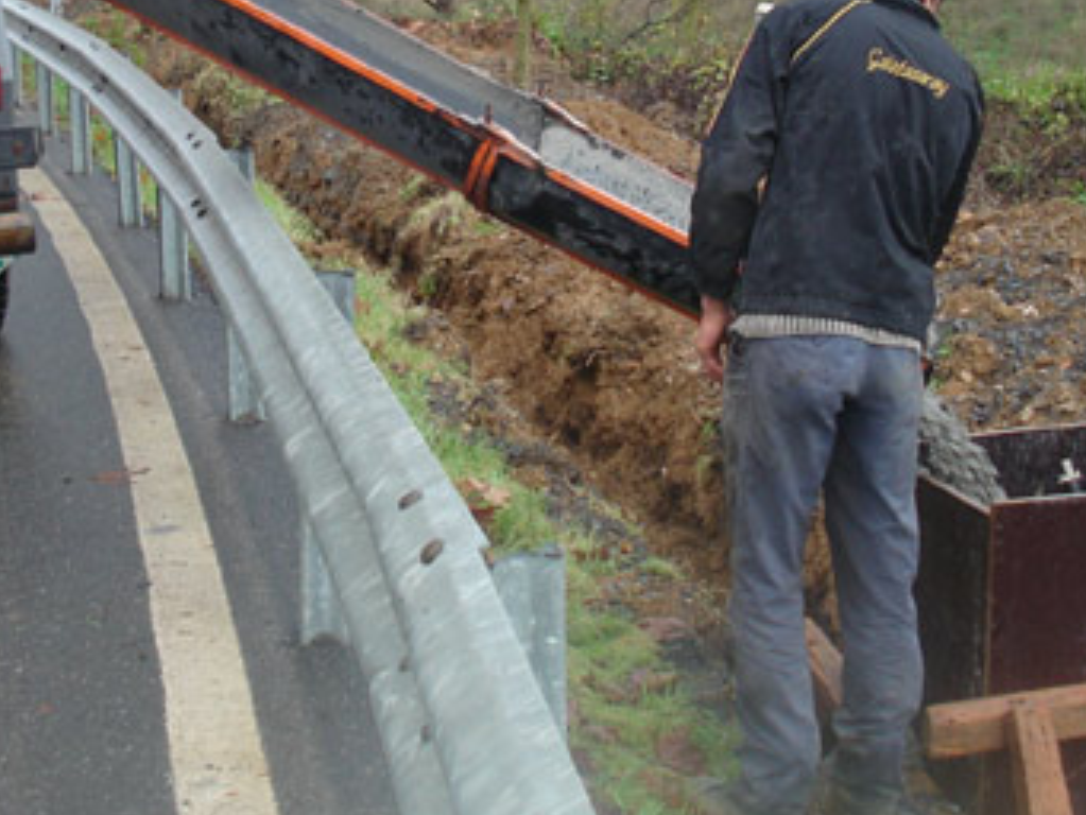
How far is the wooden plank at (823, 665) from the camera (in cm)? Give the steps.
Opposite edges: (816, 624), (828, 712)
Physical span ≈ 21.5 cm
Span in the image = √((828 - 816)² + (712 - 624)²) = 89 px
Focal length ≈ 1670 px
Distance from the camera = focal length · physical span / span in the image = 1670 · 21.5 / 89 = 403.4 cm
